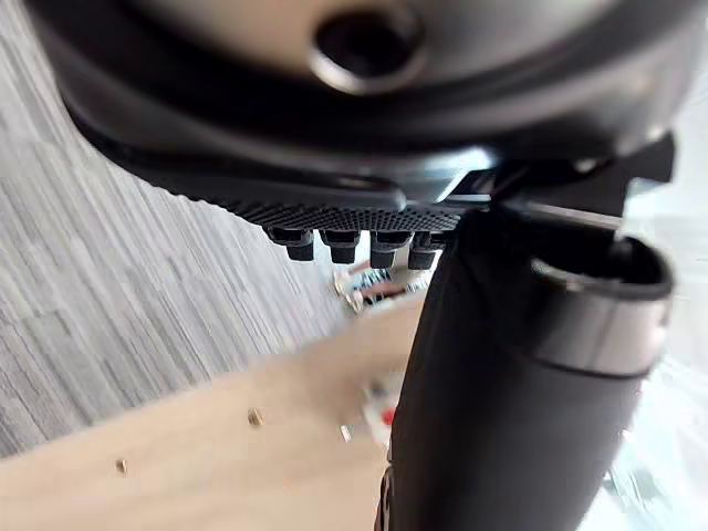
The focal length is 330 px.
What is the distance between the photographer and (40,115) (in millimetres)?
917

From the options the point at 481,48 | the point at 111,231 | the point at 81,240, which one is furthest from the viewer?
the point at 111,231

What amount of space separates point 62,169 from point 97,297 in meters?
0.387

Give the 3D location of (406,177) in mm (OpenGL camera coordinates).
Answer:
(6, 18, -55)

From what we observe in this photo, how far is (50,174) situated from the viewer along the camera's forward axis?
2.915ft

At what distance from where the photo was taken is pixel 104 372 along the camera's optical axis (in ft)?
2.734

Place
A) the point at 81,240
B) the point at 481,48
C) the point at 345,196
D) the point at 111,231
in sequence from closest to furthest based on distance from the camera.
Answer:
the point at 481,48 < the point at 345,196 < the point at 81,240 < the point at 111,231

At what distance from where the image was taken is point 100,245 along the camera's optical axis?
95.1 cm

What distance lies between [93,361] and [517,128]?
1.067m

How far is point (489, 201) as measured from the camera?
0.061m

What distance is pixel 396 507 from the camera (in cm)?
7.4

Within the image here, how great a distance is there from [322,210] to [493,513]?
0.224ft

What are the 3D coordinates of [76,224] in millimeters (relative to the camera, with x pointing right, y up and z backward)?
(-809, 162, -910)

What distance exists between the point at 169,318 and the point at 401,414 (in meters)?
1.210

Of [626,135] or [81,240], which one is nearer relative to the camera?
[626,135]

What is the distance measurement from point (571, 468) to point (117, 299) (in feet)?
3.806

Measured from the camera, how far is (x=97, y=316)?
869mm

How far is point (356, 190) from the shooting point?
5.9cm

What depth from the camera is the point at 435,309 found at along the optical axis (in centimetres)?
6.3

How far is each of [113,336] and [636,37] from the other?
1.127m

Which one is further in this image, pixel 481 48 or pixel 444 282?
pixel 444 282

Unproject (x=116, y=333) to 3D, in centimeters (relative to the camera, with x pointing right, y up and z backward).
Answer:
(-68.7, -13.9, -89.8)

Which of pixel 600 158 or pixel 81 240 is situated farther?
pixel 81 240
